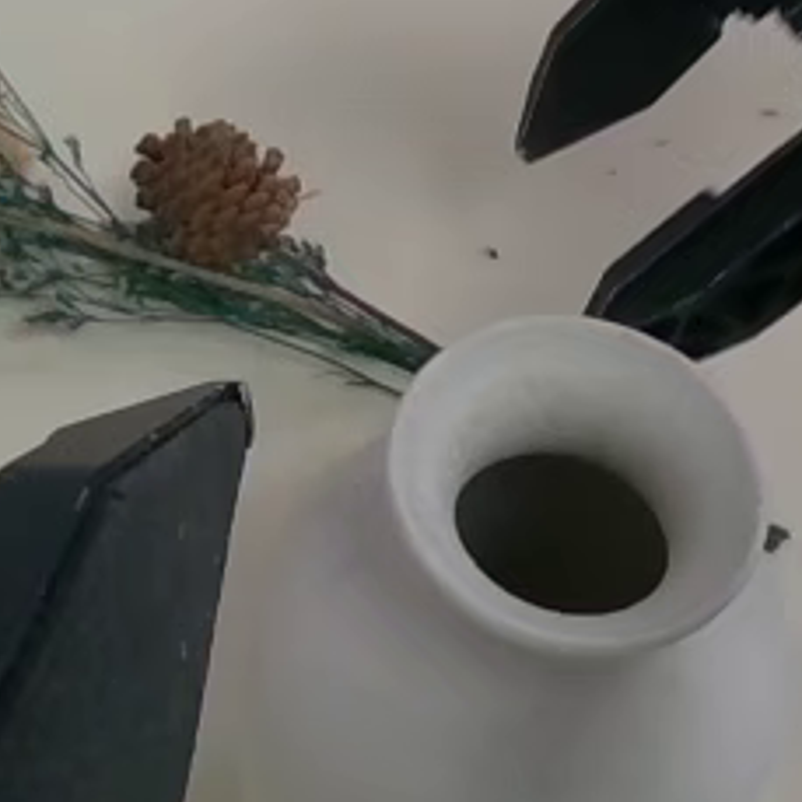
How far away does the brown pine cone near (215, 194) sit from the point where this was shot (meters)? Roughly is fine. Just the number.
0.33

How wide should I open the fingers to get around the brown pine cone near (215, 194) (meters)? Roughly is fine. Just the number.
0.04

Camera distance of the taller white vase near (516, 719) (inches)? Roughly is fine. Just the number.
7

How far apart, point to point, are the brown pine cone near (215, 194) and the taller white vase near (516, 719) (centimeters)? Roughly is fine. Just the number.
20

